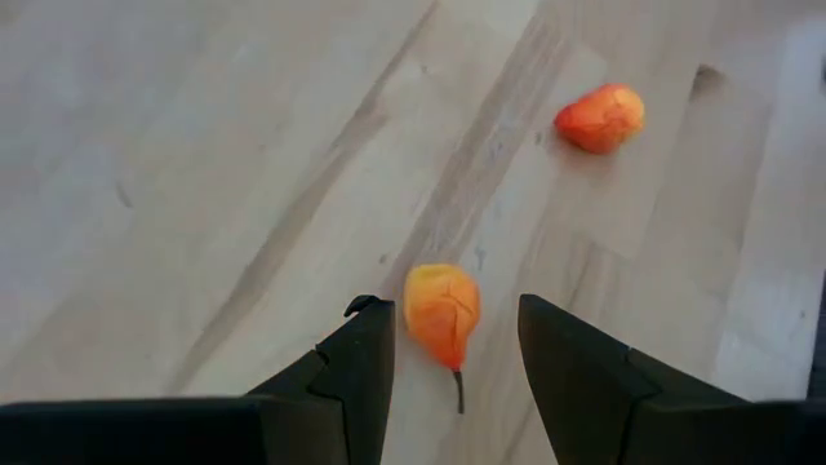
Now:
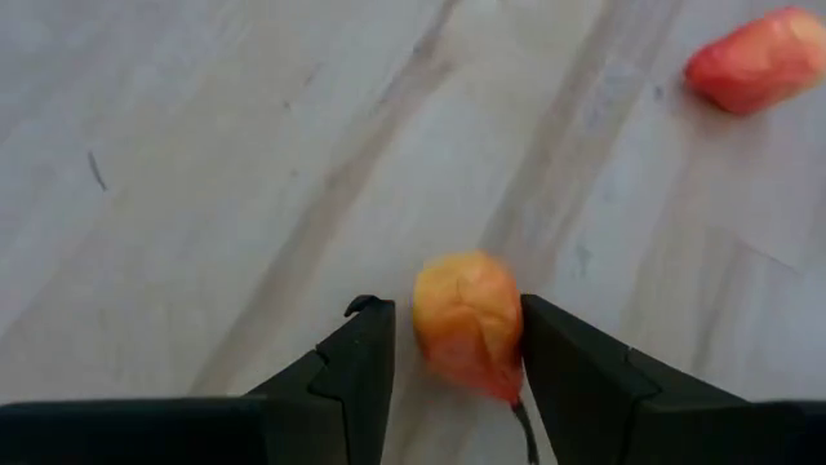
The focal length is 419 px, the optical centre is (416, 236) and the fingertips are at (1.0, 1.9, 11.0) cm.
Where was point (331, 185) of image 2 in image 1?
[294, 207]
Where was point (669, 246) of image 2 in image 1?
[543, 246]
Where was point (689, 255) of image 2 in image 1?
[558, 252]
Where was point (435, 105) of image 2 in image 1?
[375, 147]
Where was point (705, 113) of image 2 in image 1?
[570, 152]
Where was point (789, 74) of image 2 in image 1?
[615, 127]
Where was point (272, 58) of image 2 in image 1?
[251, 113]
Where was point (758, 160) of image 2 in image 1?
[610, 186]
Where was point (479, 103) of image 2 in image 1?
[407, 146]
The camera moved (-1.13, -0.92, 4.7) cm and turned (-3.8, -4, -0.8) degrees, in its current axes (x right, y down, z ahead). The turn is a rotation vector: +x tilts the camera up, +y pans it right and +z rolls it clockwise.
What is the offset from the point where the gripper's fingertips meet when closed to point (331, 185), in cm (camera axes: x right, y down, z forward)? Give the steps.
Same point in image 1: (294, 207)
Lens distortion: small
Without the rotation = (294, 207) rotated by (3.8, 4, 0.8) degrees = (325, 178)
Shift in y = 178 − 185 = -7 px, too small to triangulate
Depth by eye ≈ 12.1 cm
Right of the camera = (x − centre x) × depth ÷ focal length = (331 − 416) × 12.1 ÷ 419 = -2.5 cm
Down from the camera = (y − centre y) × depth ÷ focal length = (185 − 236) × 12.1 ÷ 419 = -1.5 cm
From the fingertips = (right, down, depth) − fingertips = (-2.5, -1.5, 12.1) − (1.0, 1.9, 11.0) = (-3.5, -3.4, 1.1) cm
Between the fingers? no
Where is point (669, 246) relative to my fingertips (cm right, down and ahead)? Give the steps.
Same point in image 1: (543, 246)
Lens distortion: small
Without the rotation = (543, 246) rotated by (3.8, 4, 0.8) degrees = (576, 220)
Shift in x = 576 − 669 = -93 px
Pixels from centre = 576 − 416 = 160 px
Depth = (focal length × move right − pixels from centre × move ahead) ÷ shift = (419 × (-1.13) − 160 × 4.7) ÷ (-93) = (-473.47 − 752) ÷ (-93) = -1225.47 ÷ (-93) = 13.2 cm
Right of the camera = (x − centre x) × depth ÷ focal length = (669 − 416) × 13.2 ÷ 419 = 8.0 cm
Down from the camera = (y − centre y) × depth ÷ focal length = (246 − 236) × 13.2 ÷ 419 = 0.3 cm
From the fingertips = (right, down, depth) − fingertips = (8.0, 0.3, 13.2) − (1.0, 1.9, 11.0) = (7.0, -1.6, 2.2) cm
Between the fingers? no
